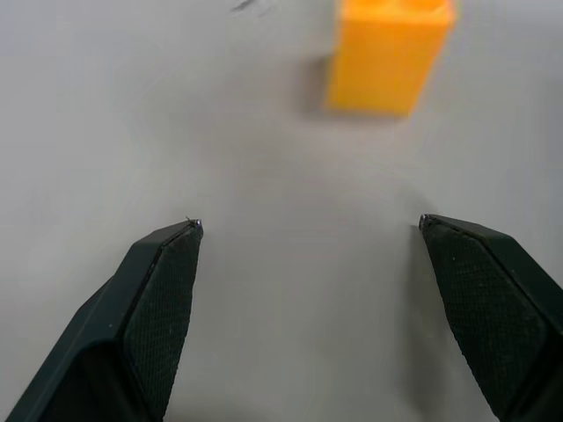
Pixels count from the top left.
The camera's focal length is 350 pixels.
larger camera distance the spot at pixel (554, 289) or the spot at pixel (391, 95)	The spot at pixel (391, 95)
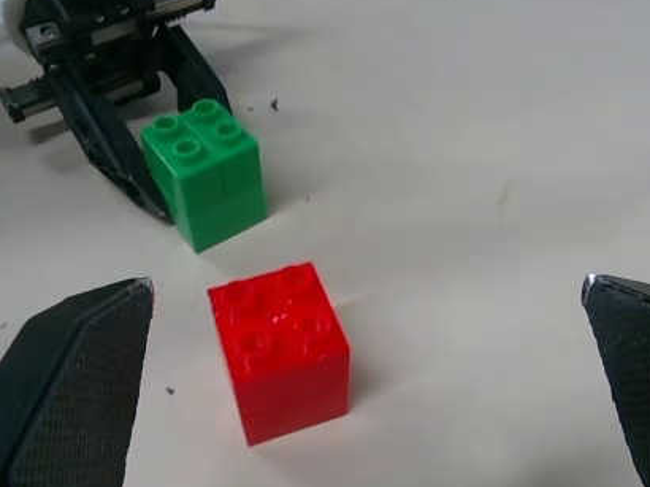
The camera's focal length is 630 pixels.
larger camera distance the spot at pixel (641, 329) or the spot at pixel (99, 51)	The spot at pixel (99, 51)
